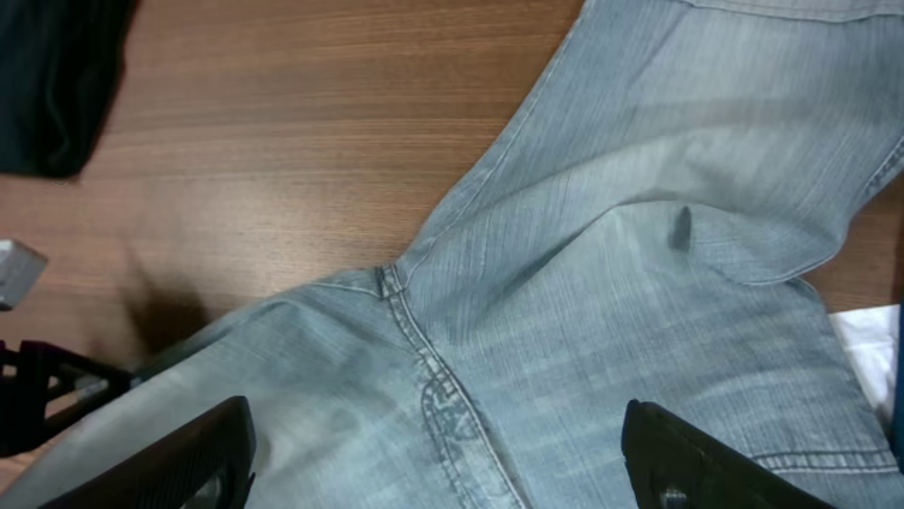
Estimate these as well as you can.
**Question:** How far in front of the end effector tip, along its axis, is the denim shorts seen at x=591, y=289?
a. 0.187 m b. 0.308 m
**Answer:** a.

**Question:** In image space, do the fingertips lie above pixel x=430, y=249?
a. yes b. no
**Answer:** b.

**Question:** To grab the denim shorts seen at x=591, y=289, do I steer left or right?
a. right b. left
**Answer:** a.

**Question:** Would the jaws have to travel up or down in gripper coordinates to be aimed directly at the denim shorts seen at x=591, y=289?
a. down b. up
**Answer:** a.

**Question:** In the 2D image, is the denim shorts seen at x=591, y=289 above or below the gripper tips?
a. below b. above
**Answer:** b.

